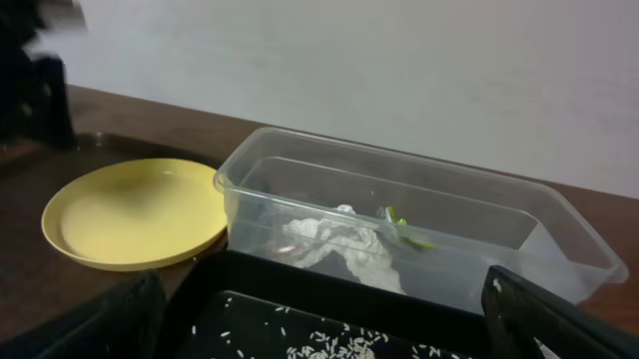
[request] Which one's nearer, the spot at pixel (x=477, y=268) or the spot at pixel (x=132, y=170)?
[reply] the spot at pixel (x=477, y=268)
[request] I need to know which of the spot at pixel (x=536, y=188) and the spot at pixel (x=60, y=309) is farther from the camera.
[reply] the spot at pixel (x=536, y=188)
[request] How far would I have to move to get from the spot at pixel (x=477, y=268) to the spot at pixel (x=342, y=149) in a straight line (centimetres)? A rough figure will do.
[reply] 17cm
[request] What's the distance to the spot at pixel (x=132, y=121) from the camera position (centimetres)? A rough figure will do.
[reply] 56cm
